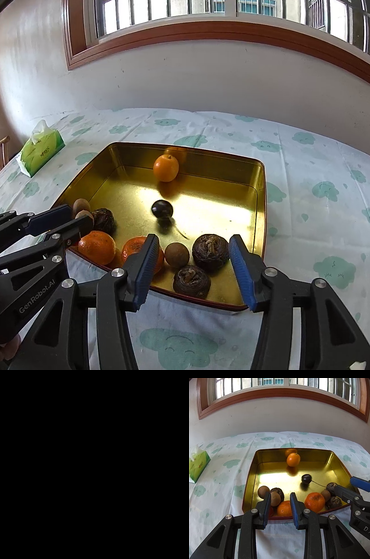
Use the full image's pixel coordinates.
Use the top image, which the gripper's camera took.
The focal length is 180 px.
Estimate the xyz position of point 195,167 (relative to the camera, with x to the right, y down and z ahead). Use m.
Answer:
(0.016, -0.025, 0.254)

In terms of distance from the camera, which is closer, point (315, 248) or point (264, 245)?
point (264, 245)

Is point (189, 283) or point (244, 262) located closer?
point (244, 262)

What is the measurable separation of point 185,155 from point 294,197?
174 millimetres

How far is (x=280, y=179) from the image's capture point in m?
0.254

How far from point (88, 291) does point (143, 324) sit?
102 mm

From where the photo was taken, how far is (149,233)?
0.664ft

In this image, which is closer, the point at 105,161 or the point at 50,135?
the point at 105,161

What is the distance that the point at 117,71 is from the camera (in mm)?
579

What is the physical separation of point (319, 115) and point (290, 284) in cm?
59.2

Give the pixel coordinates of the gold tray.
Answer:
(261,205)

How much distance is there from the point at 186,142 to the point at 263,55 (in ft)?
1.238

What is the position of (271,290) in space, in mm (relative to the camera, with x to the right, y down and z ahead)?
(37, 46, 60)

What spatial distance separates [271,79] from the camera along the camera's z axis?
1.383 ft

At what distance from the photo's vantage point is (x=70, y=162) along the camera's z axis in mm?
334

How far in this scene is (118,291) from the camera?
6.3 cm

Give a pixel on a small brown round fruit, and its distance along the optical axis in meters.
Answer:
[177, 254], 0.157 meters

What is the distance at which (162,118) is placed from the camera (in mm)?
444

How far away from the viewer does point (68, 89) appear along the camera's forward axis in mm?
712
